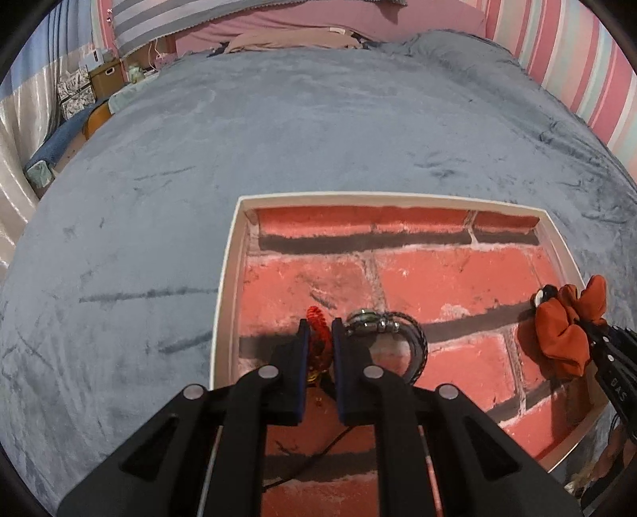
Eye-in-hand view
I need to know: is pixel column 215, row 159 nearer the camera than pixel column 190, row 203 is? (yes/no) no
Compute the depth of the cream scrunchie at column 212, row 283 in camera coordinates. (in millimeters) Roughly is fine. cream scrunchie not found
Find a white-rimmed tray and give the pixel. column 227, row 286
